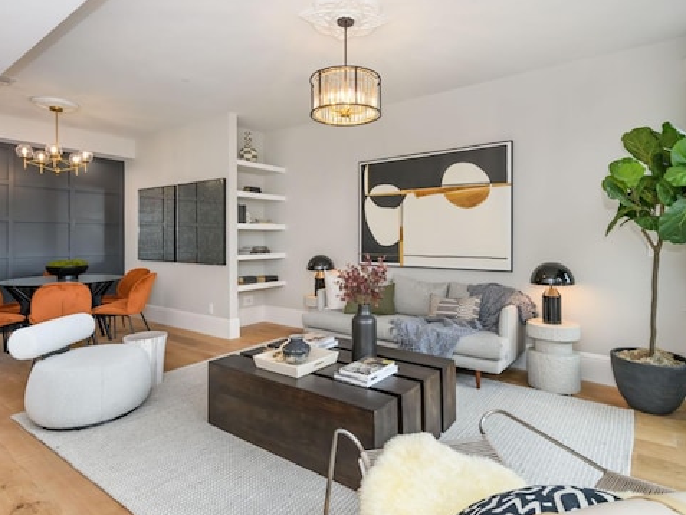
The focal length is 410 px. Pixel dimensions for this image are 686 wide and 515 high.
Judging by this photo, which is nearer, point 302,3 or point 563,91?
point 302,3

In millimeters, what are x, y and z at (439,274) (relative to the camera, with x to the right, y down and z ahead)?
(1013, 174, 4477)

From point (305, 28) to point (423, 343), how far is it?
2.58 m

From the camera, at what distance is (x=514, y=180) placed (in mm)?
3988

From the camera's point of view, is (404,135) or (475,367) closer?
(475,367)

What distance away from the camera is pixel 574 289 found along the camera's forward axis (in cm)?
374

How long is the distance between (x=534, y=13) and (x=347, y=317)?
2873 millimetres

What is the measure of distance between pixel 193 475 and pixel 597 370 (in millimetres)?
3309

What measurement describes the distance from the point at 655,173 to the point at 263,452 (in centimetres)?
304

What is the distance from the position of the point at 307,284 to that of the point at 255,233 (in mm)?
1090

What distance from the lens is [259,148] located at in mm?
5845

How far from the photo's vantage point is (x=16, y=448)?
7.65ft

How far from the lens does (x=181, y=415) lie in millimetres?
2814

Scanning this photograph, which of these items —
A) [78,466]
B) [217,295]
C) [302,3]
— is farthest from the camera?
[217,295]

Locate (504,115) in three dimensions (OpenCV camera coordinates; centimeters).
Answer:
(152, -135, 402)

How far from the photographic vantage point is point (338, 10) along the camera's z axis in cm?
267

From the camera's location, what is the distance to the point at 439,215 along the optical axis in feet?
14.4

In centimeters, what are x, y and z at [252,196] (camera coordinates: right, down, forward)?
(-116, -78, 518)

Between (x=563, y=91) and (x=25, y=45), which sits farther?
(x=563, y=91)

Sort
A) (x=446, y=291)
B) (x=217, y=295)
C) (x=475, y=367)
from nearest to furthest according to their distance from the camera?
(x=475, y=367) → (x=446, y=291) → (x=217, y=295)

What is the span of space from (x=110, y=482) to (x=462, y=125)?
4.10m

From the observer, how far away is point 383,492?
1.33m

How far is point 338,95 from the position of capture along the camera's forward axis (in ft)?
8.64
